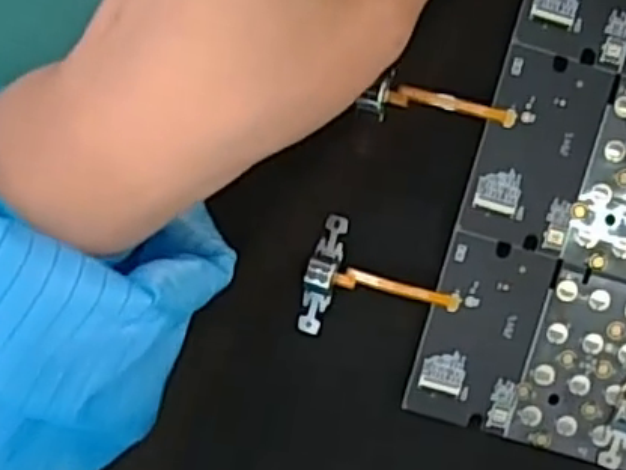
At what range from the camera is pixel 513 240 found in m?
0.24

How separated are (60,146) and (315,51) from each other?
59 millimetres

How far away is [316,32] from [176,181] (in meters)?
0.04

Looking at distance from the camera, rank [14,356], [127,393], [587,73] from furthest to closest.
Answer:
[587,73] > [127,393] > [14,356]

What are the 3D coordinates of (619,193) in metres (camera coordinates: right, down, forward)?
(0.089, -0.012, 0.237)

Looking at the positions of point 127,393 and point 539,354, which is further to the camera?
point 539,354

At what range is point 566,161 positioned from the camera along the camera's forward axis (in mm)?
238

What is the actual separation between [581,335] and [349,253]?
0.07m

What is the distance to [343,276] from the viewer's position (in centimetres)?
25.0

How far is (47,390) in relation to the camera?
0.620 feet

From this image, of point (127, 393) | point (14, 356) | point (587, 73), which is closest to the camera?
point (14, 356)

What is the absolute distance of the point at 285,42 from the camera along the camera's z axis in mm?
181

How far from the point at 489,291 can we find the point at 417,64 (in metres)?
0.07

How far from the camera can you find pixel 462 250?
0.798ft

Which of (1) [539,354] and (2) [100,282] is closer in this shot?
(2) [100,282]

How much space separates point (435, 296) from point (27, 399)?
0.371ft

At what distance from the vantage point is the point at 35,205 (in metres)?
0.19

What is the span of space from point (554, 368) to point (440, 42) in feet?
0.33

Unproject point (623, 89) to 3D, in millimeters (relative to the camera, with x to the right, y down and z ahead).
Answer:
(89, -42, 234)

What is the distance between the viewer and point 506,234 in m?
0.24

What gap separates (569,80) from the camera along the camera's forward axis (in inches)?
9.25

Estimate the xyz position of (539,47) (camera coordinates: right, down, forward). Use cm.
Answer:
(6.5, -5.3, 23.5)

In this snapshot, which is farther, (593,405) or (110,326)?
(593,405)
